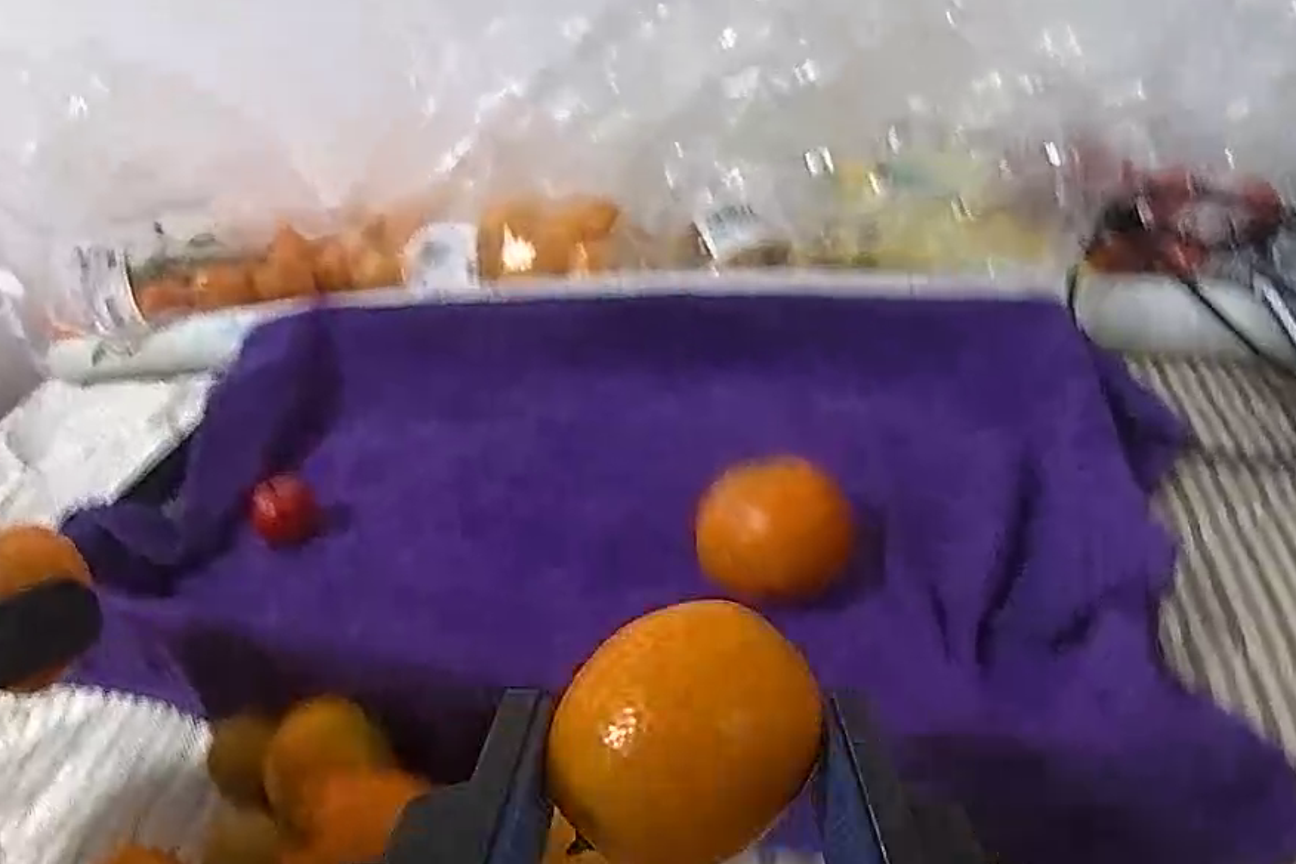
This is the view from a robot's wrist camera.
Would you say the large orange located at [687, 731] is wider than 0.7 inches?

Yes

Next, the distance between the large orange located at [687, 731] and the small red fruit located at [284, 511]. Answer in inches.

10

